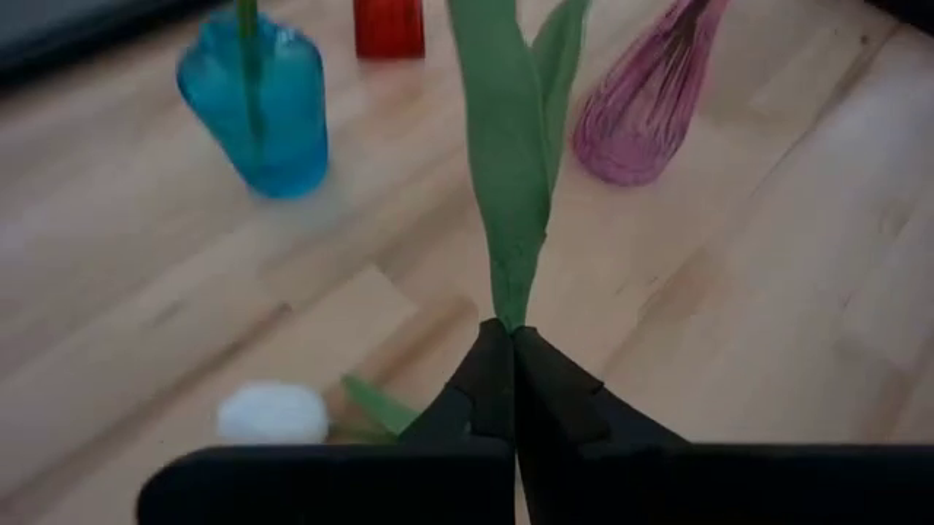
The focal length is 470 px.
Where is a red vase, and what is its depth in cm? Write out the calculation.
Pixel: (387, 24)
Endpoints: (355, 29), (422, 29)
Apparent size = 422 - 355 = 67 px
Physical size: about 4.8 cm
Distance from the camera = focal length * physical size / apparent size = 470 * 4.8 / 67 = 33.7 cm
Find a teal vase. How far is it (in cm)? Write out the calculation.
Pixel: (278, 150)
Endpoints: (215, 138), (320, 60)
Apparent size = sqrt((320 - 215)^2 + (138 - 60)^2) = 131 px
Physical size: about 6.8 cm
Distance from the camera = focal length * physical size / apparent size = 470 * 6.8 / 131 = 24.4 cm
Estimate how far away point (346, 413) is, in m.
0.239
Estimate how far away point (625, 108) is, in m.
0.285
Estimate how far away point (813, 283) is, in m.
0.302
